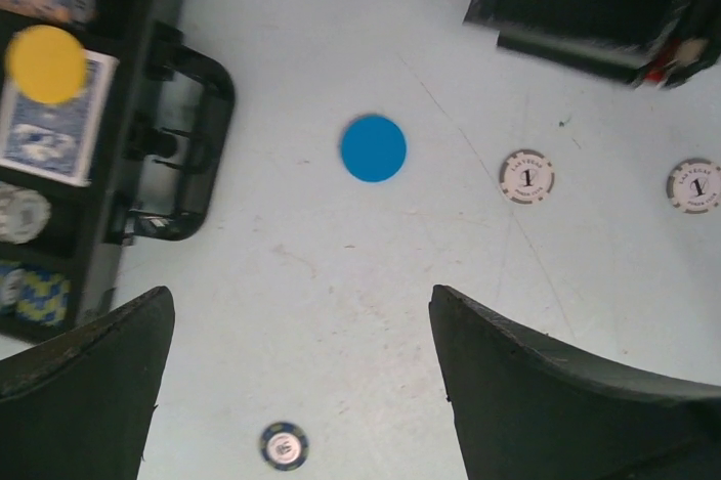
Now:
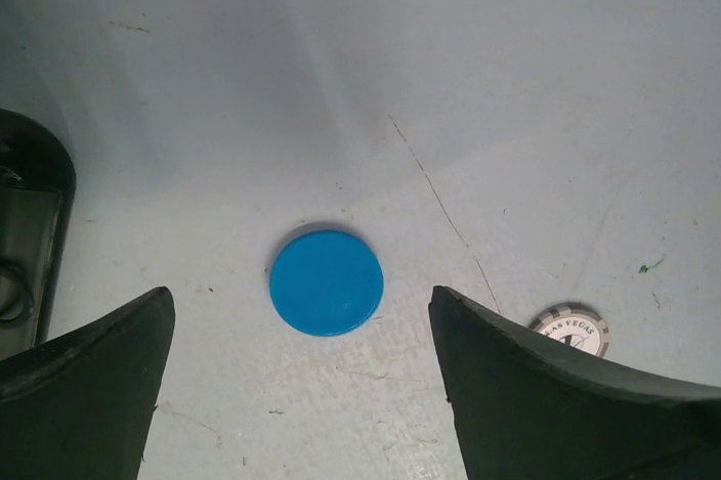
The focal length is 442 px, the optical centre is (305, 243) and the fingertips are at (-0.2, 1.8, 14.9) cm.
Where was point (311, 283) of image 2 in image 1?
[365, 149]
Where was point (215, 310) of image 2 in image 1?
[309, 175]
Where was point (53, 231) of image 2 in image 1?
[226, 124]
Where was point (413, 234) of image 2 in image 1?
[419, 116]
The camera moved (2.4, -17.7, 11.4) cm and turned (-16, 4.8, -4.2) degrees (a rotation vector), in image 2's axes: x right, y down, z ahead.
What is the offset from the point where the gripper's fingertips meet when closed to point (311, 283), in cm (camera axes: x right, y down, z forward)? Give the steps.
Match in image 1: (365, 149)
Lens distortion: small
Corrected for the turn = (365, 149) rotated by (16, -4.8, 4.2) degrees = (344, 14)
Disparity in y = 14 - 283 = -269 px
Pixels from centre = 14 - 243 = -229 px
Depth = (focal length * move down - pixels from centre * move ahead) / disparity = (442 * (-17.7) - (-229) * 11.4) / (-269) = (-7823.4 - (-2610.6)) / (-269) = -5212.8 / (-269) = 19.4 cm
Right of the camera = (x - centre x) * depth / focal length = (311 - 305) * 19.4 / 442 = 0.3 cm
Down from the camera = (y - centre y) * depth / focal length = (283 - 243) * 19.4 / 442 = 1.8 cm
Offset = (right, down, depth) - fingertips = (0.3, 1.8, 19.4) - (-0.2, 1.8, 14.9) = (0.5, 0.0, 4.5) cm
Is that point where the fingertips would close? no
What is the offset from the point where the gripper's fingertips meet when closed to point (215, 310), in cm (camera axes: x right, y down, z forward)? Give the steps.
Match in image 1: (309, 175)
Lens distortion: small
Corrected for the turn = (309, 175) rotated by (16, -4.8, 4.2) degrees = (281, 38)
Disparity in y = 38 - 310 = -272 px
Pixels from centre = 38 - 243 = -205 px
Depth = (focal length * move down - pixels from centre * move ahead) / disparity = (442 * (-17.7) - (-205) * 11.4) / (-272) = (-7823.4 - (-2337)) / (-272) = -5486.4 / (-272) = 20.2 cm
Right of the camera = (x - centre x) * depth / focal length = (215 - 305) * 20.2 / 442 = -4.1 cm
Down from the camera = (y - centre y) * depth / focal length = (310 - 243) * 20.2 / 442 = 3.1 cm
Offset = (right, down, depth) - fingertips = (-4.1, 3.1, 20.2) - (-0.2, 1.8, 14.9) = (-3.9, 1.3, 5.3) cm
Is that point where the fingertips would close? no
